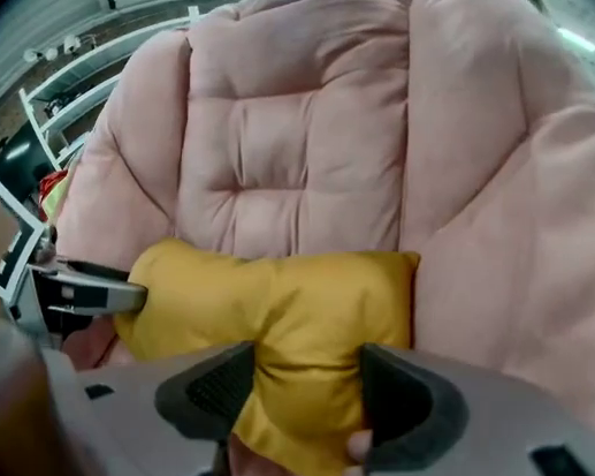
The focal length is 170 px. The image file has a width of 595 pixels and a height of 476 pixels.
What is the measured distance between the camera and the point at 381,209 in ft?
0.561

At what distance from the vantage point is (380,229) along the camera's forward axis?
0.174 m

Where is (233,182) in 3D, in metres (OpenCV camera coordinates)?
(-0.100, -0.087, 0.259)

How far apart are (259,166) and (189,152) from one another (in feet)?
0.430

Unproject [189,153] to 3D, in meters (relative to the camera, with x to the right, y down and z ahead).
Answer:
(-0.177, -0.140, 0.251)

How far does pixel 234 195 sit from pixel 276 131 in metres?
0.115

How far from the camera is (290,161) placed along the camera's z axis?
0.718 feet

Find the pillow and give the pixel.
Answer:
(305,306)

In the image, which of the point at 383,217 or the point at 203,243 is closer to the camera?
the point at 383,217

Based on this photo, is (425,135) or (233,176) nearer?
(425,135)

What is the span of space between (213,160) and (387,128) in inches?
9.34

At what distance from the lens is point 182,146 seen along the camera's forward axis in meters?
0.261

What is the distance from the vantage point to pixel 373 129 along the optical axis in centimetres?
16.4

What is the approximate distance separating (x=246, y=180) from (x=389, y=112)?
0.207 m

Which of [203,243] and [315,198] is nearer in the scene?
[315,198]

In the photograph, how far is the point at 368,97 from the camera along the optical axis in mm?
161

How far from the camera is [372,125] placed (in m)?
0.164

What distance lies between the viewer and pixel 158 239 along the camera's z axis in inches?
10.13
